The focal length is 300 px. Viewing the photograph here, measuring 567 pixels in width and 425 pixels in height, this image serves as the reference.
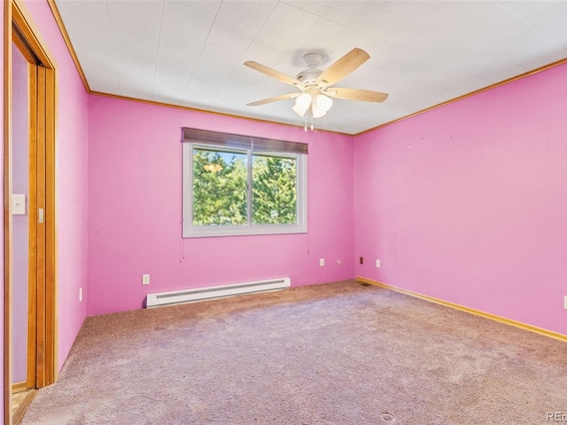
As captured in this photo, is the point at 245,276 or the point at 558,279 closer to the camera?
the point at 558,279

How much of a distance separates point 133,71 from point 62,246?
1599mm

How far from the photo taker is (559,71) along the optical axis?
95.0 inches

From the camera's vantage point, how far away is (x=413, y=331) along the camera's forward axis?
2651 millimetres

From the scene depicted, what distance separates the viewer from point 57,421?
1563 mm

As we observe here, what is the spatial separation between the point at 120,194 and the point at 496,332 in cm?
394

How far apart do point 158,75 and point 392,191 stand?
313 centimetres

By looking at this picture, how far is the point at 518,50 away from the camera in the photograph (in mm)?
2225

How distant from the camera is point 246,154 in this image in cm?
403

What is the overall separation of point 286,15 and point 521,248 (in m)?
2.82

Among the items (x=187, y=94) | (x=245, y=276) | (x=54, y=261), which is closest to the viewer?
(x=54, y=261)

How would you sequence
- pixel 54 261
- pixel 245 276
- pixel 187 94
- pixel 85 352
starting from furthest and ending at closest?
pixel 245 276, pixel 187 94, pixel 85 352, pixel 54 261

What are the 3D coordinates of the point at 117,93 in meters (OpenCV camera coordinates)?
(-1.74, -1.25, 3.16)

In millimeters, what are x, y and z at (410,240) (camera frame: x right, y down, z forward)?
(1666, 372, 3825)

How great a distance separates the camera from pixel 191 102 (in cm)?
340

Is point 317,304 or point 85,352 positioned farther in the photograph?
point 317,304

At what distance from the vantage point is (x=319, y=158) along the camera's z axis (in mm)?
4486

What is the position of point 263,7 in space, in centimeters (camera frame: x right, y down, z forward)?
(-12, -124, 180)

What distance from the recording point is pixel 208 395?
1.77 meters

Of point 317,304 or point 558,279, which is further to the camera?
point 317,304

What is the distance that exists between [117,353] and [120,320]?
771 mm

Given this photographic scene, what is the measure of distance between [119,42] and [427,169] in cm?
337

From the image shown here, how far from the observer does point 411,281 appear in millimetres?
3794
